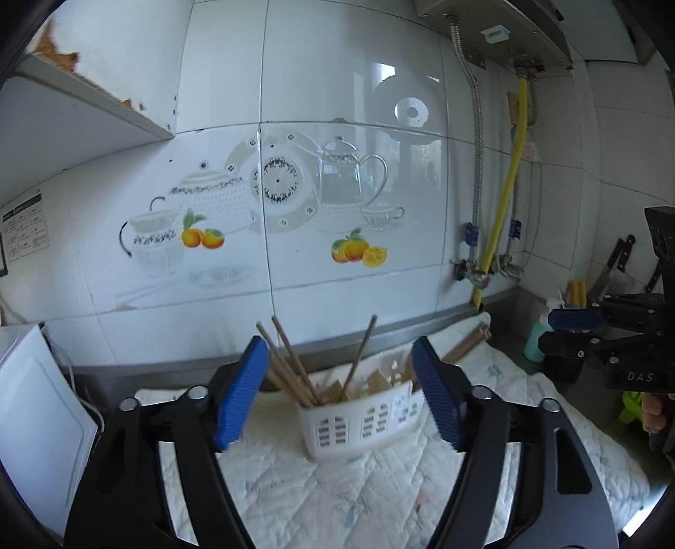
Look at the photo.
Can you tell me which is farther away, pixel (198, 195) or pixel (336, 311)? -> Pixel (336, 311).
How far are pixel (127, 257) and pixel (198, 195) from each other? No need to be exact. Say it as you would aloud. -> Fifteen centimetres.
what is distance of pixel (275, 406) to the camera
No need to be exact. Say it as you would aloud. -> Forty-two centimetres.
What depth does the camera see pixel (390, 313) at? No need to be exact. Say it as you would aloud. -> Forty-nine centimetres.
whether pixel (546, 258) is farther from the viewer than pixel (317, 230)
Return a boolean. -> True
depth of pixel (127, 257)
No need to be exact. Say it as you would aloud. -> Twenty-nine centimetres.
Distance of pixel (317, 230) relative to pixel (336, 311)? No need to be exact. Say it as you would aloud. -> Fourteen centimetres.
